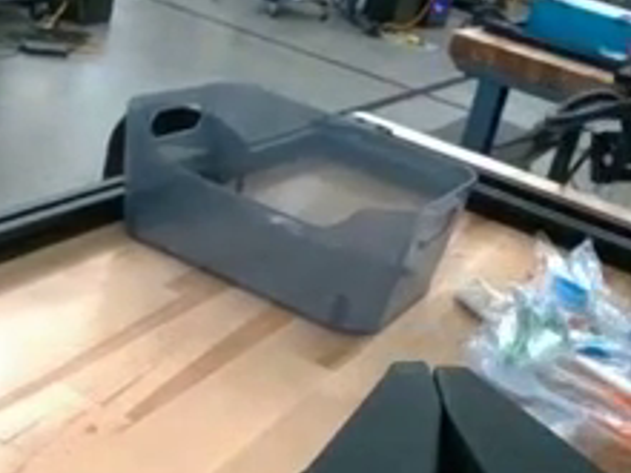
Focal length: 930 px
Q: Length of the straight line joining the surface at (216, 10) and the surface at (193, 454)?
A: around 5.19m
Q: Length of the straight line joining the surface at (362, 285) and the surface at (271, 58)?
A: around 4.57m
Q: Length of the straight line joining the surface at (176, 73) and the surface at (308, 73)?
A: around 0.81m
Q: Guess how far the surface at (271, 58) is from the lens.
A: around 4.97m
